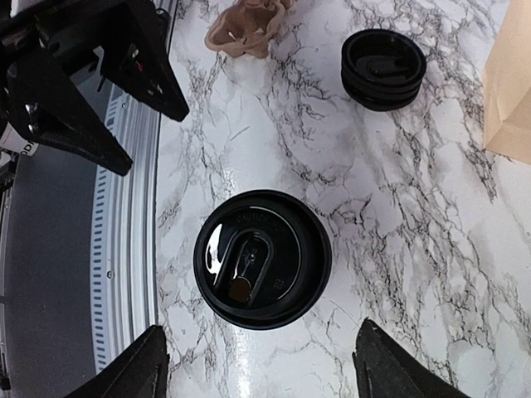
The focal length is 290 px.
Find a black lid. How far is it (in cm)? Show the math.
Position in the image: (262, 259)
Opposite edges: (262, 191), (262, 328)
Size in pixels = 328 - 191 = 137 px
Actual size ≈ 8.3 cm
Distance = focal length × actual size / size in pixels = 290 × 8.3 / 137 = 17.6 cm
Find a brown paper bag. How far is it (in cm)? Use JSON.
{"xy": [499, 141], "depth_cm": 21.2}
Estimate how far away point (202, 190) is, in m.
0.33
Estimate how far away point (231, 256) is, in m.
0.17
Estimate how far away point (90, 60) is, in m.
0.15
